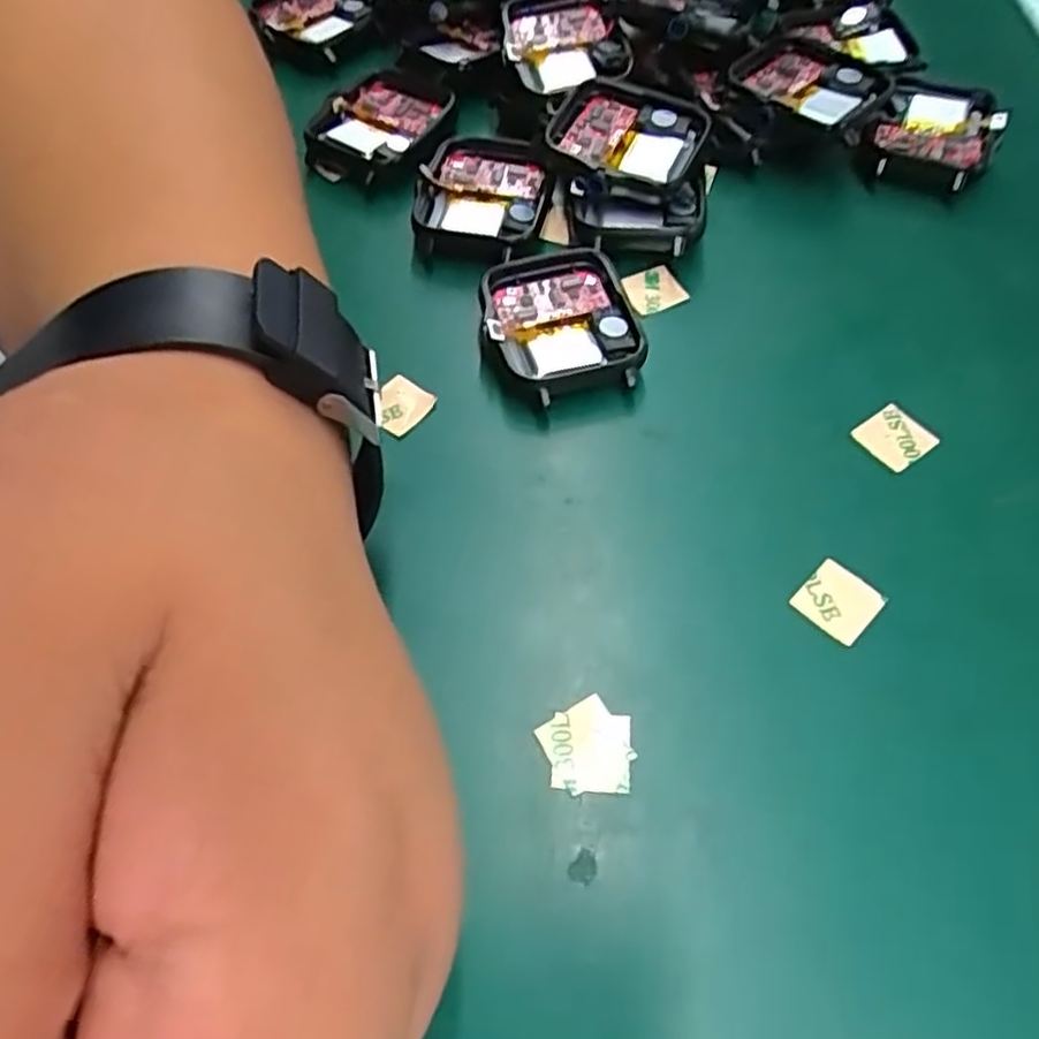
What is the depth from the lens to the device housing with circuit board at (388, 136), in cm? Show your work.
Edges: (309, 169), (454, 94)
Physical span across the view ≈ 5.2 cm
Span in pixels = √((454 − 309)² + (169 − 94)²) = 163 px
Focal length ≈ 800 px
Distance from the camera = focal length × physical span ÷ span in pixels = 800 × 5.2 ÷ 163 = 25.5 cm
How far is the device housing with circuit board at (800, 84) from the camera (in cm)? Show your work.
Edges: (744, 55), (871, 108)
Physical span across the view ≈ 4.2 cm
Span in pixels = √((871 − 744)² + (108 − 55)²) = 138 px
Distance from the camera = focal length × physical span ÷ span in pixels = 800 × 4.2 ÷ 138 = 24.3 cm
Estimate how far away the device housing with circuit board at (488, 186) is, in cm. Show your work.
Edges: (416, 190), (549, 190)
Physical span across the view ≈ 4.0 cm
Span in pixels = 549 − 416 = 133 px
Distance from the camera = focal length × physical span ÷ span in pixels = 800 × 4.0 ÷ 133 = 24.1 cm
